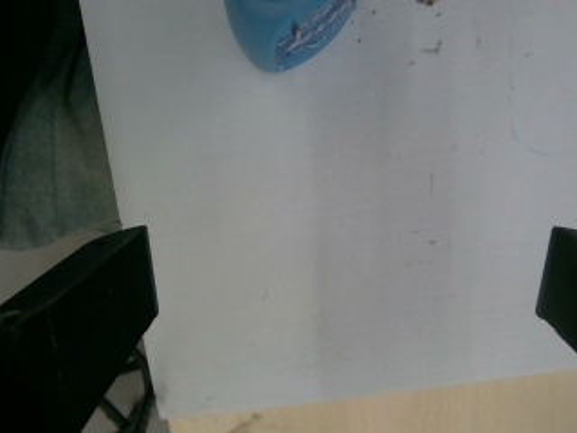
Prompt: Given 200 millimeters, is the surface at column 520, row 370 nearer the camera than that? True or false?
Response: False.

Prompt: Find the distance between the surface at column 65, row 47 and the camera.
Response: Around 388 millimeters.

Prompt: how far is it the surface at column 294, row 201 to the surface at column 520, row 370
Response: Around 247 millimeters.

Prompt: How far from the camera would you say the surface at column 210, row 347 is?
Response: Around 318 millimeters.

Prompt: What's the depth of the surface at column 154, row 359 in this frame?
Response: Around 319 millimeters.

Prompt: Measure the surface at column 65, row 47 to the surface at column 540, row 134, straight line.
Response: Around 432 millimeters.

